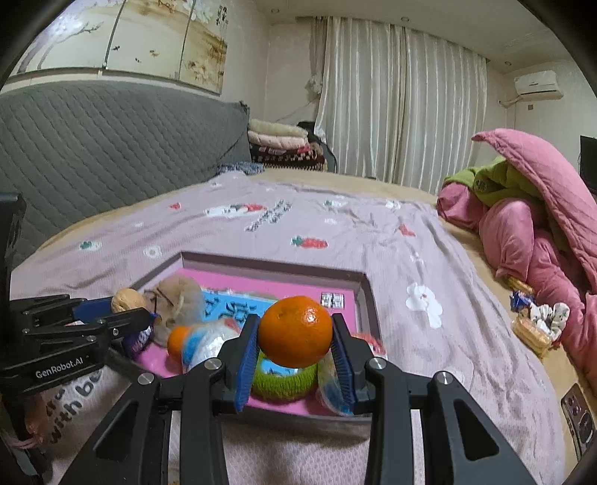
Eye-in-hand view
| Euclidean distance the grey padded cushion at (144,143) to the mandarin at (295,327) (inches) | 42 |
| depth at the grey padded cushion at (144,143) (inches) | 29 |
| camera range to the mandarin at (295,327) (inches) | 4 |
